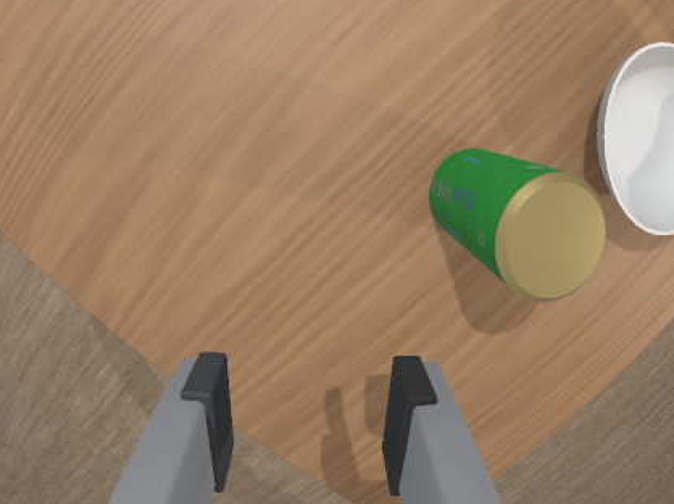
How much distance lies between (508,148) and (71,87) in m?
0.315

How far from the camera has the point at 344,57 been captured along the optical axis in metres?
0.279

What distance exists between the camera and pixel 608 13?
27.8 cm

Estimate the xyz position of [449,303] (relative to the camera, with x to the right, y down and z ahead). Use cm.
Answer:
(8.7, 3.9, 34.0)

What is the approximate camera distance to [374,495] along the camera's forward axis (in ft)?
1.312

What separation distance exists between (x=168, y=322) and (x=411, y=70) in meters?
0.257

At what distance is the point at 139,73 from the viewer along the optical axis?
26.8 centimetres

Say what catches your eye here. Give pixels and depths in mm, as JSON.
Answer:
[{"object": "can", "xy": [521, 221], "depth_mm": 194}, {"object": "bowl", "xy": [661, 137], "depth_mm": 307}]

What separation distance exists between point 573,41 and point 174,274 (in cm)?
34.9

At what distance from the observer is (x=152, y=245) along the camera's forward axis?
306 millimetres

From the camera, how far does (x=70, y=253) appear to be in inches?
11.85

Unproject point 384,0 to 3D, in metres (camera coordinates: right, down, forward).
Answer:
(0.034, -0.169, 0.269)

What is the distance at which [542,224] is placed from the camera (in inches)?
7.68

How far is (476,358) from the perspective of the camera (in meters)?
0.358
